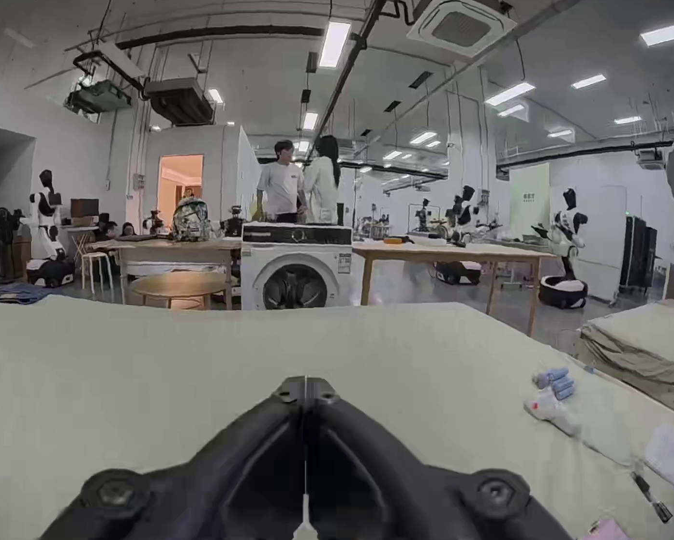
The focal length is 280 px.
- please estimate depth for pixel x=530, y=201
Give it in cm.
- 408.3 cm
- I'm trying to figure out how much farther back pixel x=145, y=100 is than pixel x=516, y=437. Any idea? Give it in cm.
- 378.4 cm
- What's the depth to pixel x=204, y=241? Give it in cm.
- 148.5 cm
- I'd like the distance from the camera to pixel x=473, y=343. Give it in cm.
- 71.7 cm
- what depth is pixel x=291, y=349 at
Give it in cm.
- 65.2 cm
